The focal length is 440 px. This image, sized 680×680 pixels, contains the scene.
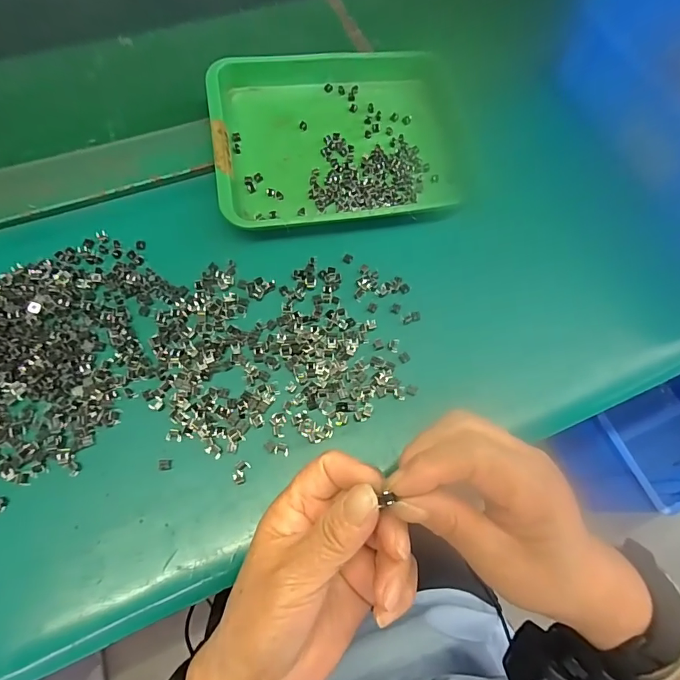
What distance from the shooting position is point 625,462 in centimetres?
83.3

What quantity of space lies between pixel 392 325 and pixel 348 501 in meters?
0.15

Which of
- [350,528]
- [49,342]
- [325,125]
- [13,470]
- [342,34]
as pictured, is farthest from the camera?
[342,34]

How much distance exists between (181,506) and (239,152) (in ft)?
0.93

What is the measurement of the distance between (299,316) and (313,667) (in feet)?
0.68

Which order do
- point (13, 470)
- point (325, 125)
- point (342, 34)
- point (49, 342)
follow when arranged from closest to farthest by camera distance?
1. point (13, 470)
2. point (49, 342)
3. point (325, 125)
4. point (342, 34)

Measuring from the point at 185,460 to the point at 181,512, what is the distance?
31 millimetres

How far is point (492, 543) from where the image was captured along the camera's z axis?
0.20 m

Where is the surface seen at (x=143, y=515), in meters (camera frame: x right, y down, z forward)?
(-0.119, 0.106, 0.266)

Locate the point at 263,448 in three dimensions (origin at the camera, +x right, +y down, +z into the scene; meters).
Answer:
(-0.050, 0.070, 0.286)

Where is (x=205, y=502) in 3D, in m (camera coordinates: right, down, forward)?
(-0.083, 0.099, 0.270)

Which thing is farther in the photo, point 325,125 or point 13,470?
point 325,125

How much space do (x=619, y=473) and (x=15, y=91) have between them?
3.489 ft

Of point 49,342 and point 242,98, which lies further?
point 242,98

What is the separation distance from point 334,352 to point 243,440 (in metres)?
0.09

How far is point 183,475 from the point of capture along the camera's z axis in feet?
0.90

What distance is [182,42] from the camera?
0.45m

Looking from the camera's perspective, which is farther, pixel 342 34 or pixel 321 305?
pixel 342 34

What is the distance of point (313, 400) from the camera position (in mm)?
298

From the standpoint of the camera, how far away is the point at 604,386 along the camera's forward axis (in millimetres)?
317

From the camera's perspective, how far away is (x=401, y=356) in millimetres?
318

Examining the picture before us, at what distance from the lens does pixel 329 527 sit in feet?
0.67

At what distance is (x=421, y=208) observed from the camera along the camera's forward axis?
351mm
